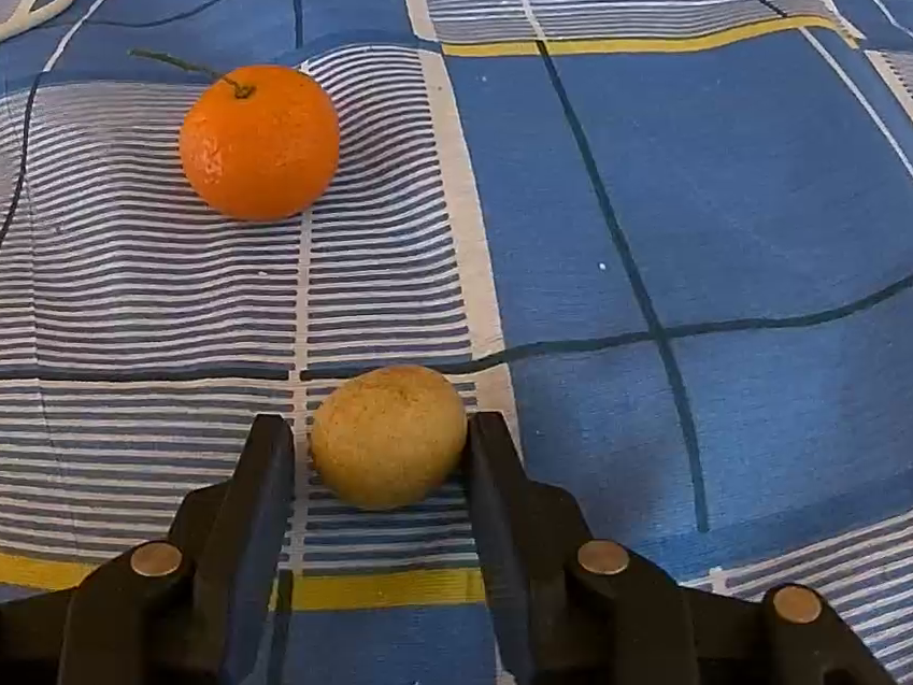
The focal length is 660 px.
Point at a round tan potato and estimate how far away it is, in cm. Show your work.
Pixel: (387, 438)
Endpoints: (312, 462), (466, 415)
Apparent size = √((466 − 312)² + (462 − 415)²) = 161 px
Physical size ≈ 2.8 cm
Depth = focal length × physical size / apparent size = 660 × 2.8 / 161 = 11.5 cm
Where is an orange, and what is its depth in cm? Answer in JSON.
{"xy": [259, 142], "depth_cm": 14.9}
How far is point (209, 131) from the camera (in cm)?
15.2
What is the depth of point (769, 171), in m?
0.155
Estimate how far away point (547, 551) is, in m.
0.081
